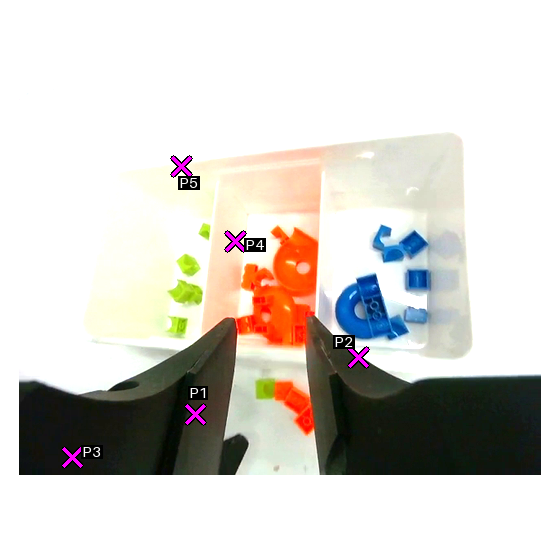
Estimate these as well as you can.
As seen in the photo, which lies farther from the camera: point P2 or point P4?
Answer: Point P4.
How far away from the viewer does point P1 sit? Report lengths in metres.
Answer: 0.078m.
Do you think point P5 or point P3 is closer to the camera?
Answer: Point P3.
